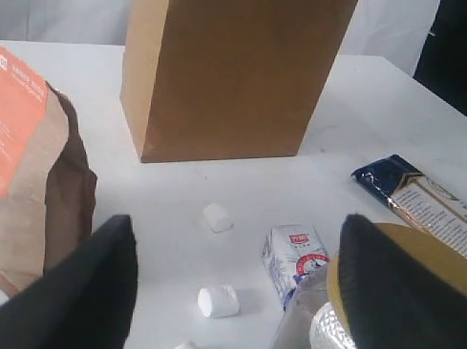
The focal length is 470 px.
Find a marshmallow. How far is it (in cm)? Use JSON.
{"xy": [218, 301], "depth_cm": 38.8}
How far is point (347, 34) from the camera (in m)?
1.05
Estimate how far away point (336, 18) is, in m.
0.51
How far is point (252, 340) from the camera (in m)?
0.38
